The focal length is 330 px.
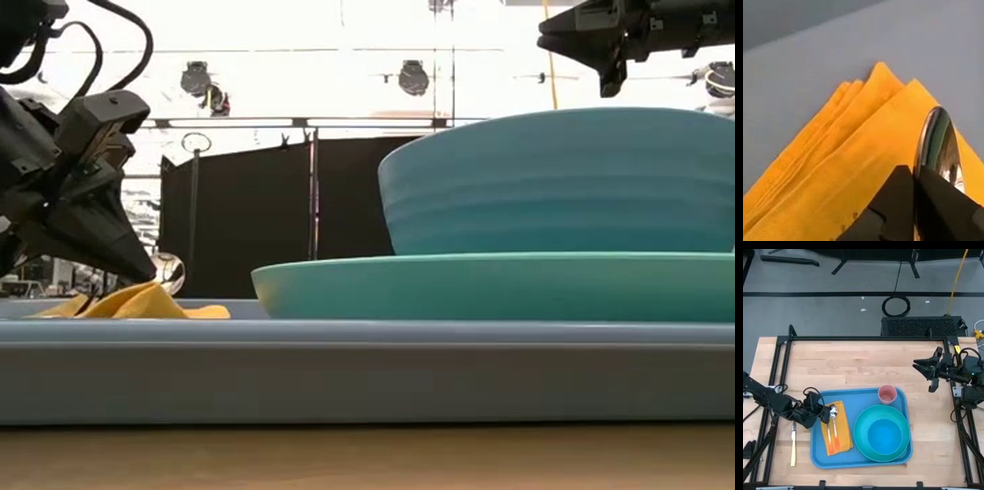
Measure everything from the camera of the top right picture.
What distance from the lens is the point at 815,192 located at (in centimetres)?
12.1

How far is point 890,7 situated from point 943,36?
0.039m

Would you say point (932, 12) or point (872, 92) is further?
point (932, 12)

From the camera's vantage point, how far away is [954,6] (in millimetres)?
217

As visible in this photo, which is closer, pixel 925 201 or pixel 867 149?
pixel 925 201

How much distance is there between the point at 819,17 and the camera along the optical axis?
15.7 centimetres

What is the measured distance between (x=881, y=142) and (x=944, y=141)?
0.086 ft

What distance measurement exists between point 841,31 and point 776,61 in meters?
0.039

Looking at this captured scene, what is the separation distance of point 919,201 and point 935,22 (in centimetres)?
14.5

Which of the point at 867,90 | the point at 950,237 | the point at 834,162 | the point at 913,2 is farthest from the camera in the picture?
the point at 913,2

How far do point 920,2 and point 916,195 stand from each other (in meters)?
0.149

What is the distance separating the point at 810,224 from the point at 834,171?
0.068 ft

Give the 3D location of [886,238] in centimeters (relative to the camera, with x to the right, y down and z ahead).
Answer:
(0.4, 2.2, 6.1)

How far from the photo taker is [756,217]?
11.5 centimetres

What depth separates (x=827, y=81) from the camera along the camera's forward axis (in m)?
0.152

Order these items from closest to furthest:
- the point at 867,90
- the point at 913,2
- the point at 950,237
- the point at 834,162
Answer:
the point at 950,237 → the point at 834,162 → the point at 867,90 → the point at 913,2

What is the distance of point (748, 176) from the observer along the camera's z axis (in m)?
0.124

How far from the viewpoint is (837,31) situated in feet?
0.535

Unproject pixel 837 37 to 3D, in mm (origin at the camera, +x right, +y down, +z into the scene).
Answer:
(-13, -41, 162)

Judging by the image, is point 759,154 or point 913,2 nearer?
point 759,154

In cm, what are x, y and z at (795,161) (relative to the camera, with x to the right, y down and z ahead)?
(-2.6, 1.6, 12.9)

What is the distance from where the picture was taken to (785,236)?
0.112 m

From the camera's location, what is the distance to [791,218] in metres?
0.115
